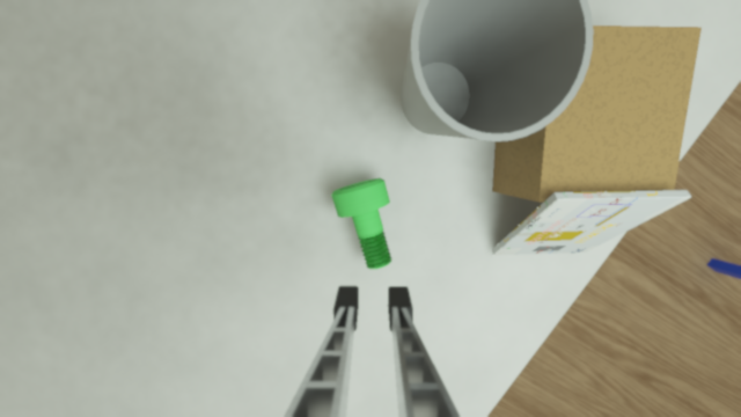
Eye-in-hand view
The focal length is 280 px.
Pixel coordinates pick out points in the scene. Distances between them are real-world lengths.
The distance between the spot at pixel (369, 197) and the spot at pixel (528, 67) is 11 centimetres.
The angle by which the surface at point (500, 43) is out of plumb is 7 deg.
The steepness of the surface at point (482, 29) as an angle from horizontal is 83 deg.
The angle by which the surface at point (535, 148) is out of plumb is 0 deg.
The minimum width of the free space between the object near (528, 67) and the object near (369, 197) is 4 centimetres.
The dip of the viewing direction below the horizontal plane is 80 deg.
